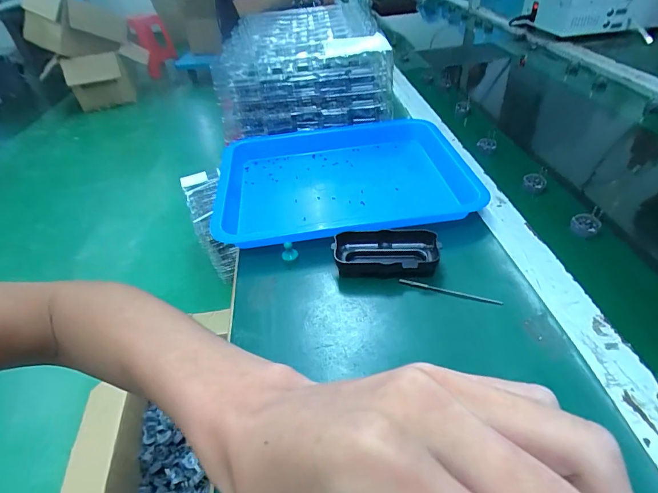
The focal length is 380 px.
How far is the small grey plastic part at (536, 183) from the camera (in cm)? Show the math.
Opposite edges: (522, 182), (547, 182)
Actual size ≈ 3.3 cm
Apparent size = 547 - 522 = 25 px
Distance from the camera = focal length × actual size / apparent size = 380 × 3.3 / 25 = 50.2 cm
